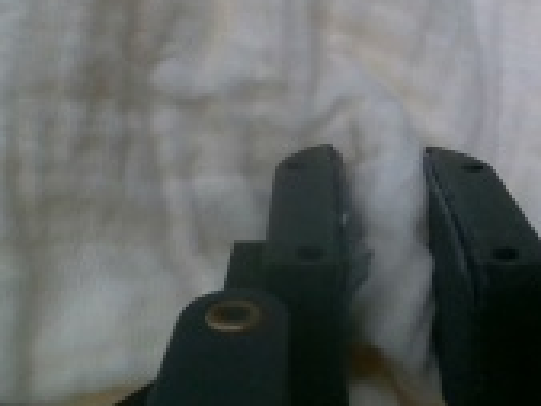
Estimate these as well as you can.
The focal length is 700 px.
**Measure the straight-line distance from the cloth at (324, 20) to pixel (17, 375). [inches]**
3.0

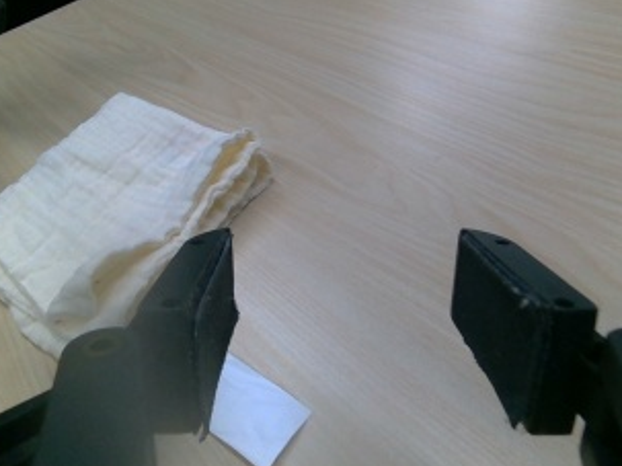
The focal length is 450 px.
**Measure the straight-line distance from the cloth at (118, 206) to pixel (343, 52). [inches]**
8.3

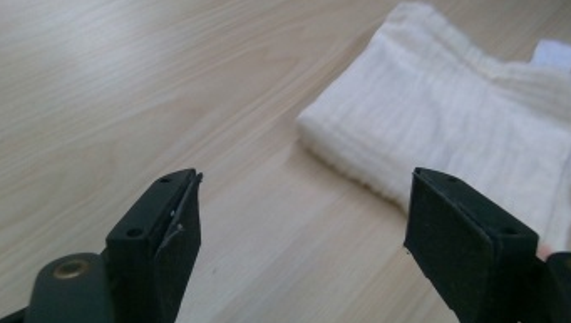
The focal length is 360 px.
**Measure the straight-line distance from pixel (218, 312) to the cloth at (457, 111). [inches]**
7.7

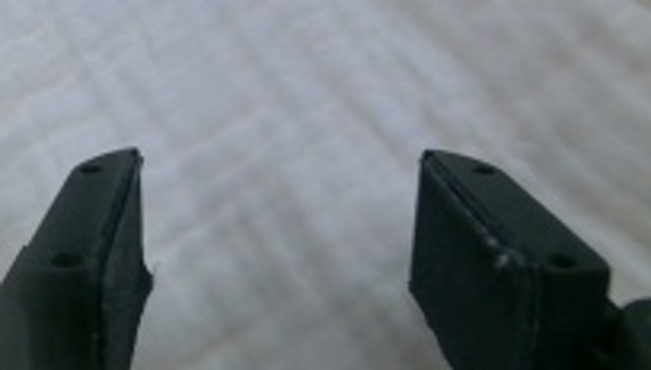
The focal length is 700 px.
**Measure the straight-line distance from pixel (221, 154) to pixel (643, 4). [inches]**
3.7

